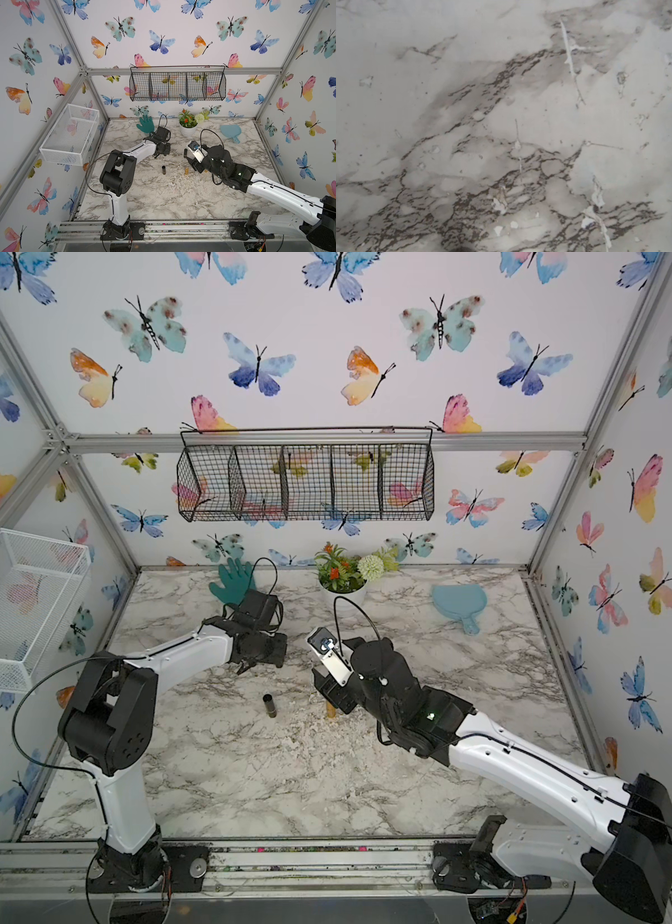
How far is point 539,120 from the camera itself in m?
0.157

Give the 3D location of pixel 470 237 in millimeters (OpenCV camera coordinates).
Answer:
(-18, 55, 142)

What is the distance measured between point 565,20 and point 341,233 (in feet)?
0.536

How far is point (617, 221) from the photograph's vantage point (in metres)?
0.161

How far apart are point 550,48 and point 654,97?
0.215ft

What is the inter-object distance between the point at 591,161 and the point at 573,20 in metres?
0.075

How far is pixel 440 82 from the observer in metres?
0.146

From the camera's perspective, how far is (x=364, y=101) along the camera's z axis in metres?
0.136

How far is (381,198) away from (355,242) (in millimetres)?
25

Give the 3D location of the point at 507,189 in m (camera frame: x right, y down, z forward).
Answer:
(0.001, 0.032, 0.149)

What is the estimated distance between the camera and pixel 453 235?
140 millimetres

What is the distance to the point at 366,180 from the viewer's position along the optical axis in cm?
13.2

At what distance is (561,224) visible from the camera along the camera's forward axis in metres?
0.154

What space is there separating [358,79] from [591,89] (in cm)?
12.9

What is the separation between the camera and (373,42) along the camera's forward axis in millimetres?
140

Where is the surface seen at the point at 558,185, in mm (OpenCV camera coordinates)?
(28, 31, 156)

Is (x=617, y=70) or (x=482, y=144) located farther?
(x=617, y=70)

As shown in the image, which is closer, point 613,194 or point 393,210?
point 393,210

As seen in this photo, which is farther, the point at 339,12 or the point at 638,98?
the point at 638,98

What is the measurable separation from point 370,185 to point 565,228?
0.106m

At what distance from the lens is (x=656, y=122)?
0.564ft
